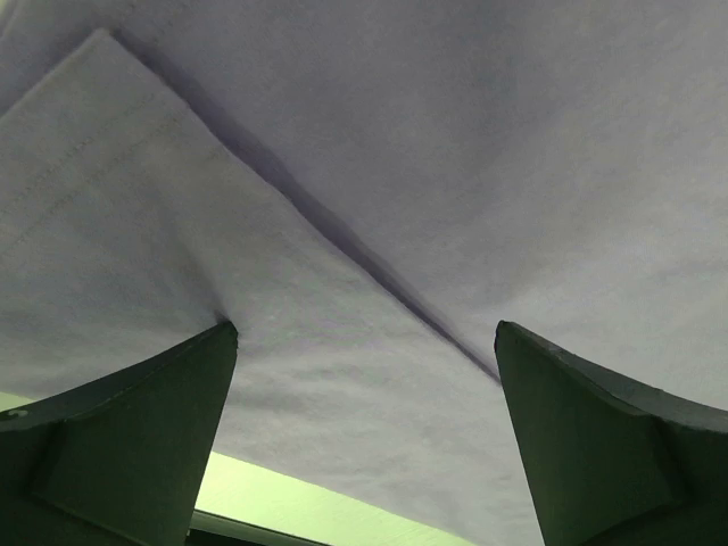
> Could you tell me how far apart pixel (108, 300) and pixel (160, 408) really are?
1.9 inches.
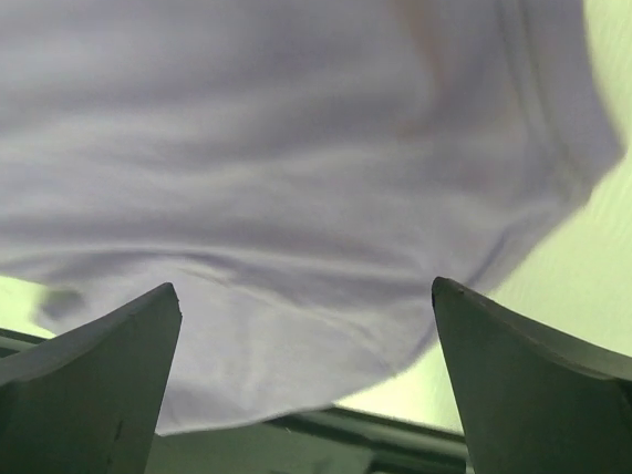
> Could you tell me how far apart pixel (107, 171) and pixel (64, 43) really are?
2.4 inches.
